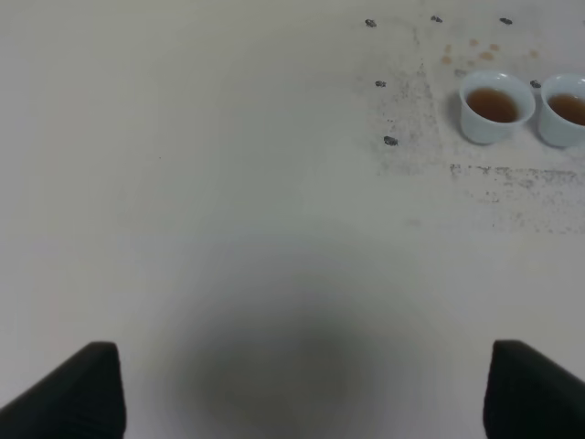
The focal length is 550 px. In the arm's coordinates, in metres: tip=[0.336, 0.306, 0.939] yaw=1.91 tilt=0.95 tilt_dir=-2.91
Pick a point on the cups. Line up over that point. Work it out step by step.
Cups: at (494, 104)
Where the gripper would land: below the image
Error right in the image ≈ 0.201 m
Error up in the image ≈ 0.293 m
Image right, in the arm's axes = (cos(yaw), sin(yaw)) = (cos(1.91), sin(1.91)) = (-0.333, 0.943)
Image up, in the arm's axes = (-sin(yaw), cos(yaw)) = (-0.943, -0.333)
Move = error right × image right + error up × image up = 0.201 × (-0.333, 0.943) + 0.293 × (-0.943, -0.333) = (-0.343, 0.092) m
New position = tip + move = (0.336, 0.306) + (-0.343, 0.092) = (-0.007, 0.398) m
Distance to move = √((-0.343)² + 0.092²) = 0.355 m
Lined up before the move (within 0.02 m)? 0.355 ≥ 0.02, so no
